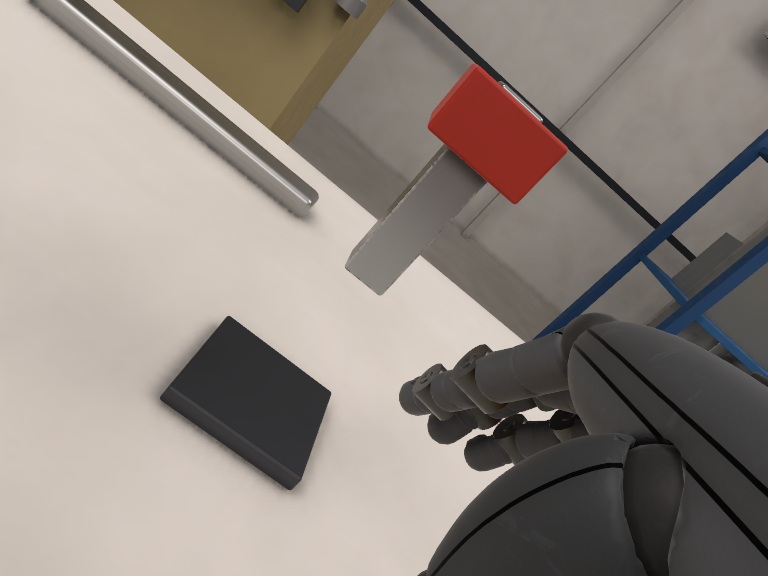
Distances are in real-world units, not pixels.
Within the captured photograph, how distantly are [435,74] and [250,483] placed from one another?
4.736m

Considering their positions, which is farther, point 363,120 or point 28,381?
point 363,120

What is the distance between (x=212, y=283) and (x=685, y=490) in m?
0.389

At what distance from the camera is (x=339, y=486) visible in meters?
0.355

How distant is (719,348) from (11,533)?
2.902 metres

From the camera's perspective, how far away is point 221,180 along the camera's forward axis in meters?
0.555

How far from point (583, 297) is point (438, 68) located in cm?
261.4

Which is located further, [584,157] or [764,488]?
[584,157]

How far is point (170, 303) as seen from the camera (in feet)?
1.223

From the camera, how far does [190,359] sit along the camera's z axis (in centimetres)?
34.8

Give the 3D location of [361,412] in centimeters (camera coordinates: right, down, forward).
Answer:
(-1.7, 9.3, 42.9)

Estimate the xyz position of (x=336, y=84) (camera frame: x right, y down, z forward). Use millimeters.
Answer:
(-396, -1695, 4761)

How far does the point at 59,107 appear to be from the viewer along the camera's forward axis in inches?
17.91

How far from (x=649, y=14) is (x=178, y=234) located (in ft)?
16.002

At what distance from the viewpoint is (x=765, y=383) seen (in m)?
0.084

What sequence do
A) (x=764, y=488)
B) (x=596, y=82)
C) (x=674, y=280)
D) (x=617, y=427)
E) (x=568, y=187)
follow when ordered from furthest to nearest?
(x=568, y=187), (x=596, y=82), (x=674, y=280), (x=617, y=427), (x=764, y=488)

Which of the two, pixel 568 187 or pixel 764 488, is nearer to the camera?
pixel 764 488

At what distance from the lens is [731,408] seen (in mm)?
73

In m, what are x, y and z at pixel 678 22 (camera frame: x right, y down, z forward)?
(2.222, -2.003, 4.313)

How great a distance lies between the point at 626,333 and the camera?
0.102m

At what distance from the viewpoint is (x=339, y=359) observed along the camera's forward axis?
1.516ft

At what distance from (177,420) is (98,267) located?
115mm

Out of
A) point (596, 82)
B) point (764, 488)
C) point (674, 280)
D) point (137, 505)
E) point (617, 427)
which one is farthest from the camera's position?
point (596, 82)
